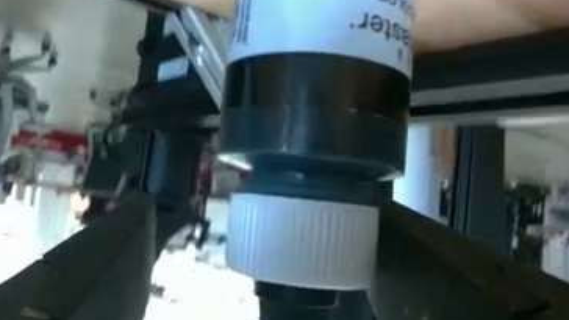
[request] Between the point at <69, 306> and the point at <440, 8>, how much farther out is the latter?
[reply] 14.0cm.
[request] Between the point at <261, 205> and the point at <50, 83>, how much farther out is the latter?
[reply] 299.7cm.
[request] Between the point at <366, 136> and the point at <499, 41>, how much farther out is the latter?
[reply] 14.2cm.
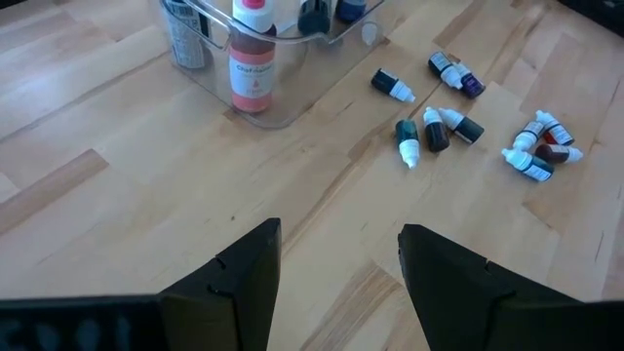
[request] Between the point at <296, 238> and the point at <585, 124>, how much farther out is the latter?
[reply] 12.7cm.
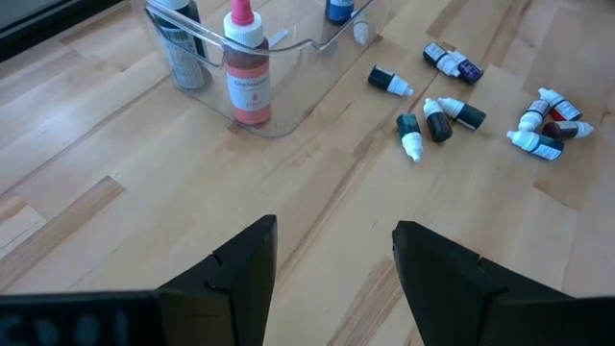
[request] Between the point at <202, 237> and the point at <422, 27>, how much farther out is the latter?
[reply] 15.7cm.
